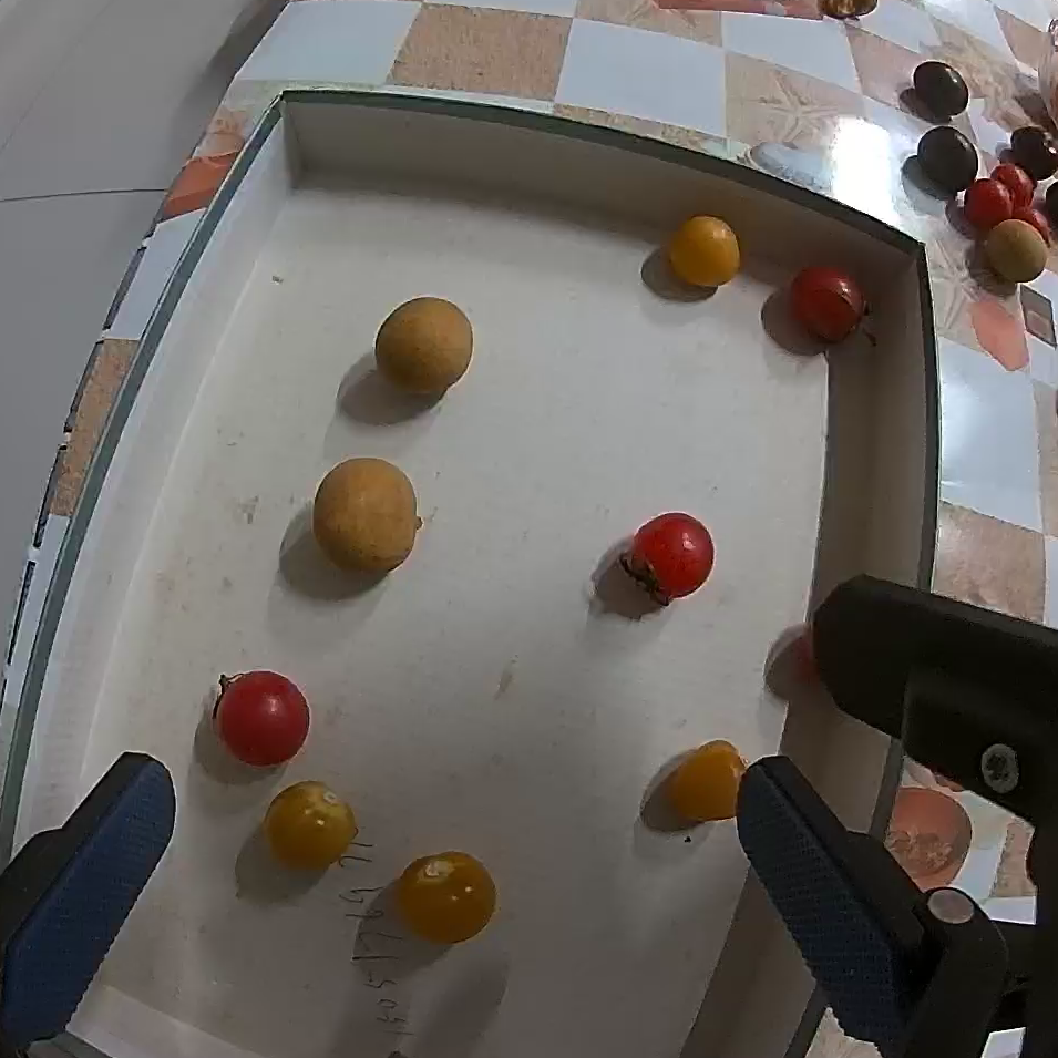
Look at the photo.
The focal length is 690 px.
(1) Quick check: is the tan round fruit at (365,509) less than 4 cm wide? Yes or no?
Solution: yes
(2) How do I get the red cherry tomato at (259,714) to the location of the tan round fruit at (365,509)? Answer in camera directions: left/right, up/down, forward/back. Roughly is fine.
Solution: 3 cm to the right; 5 cm up; 0 cm forward
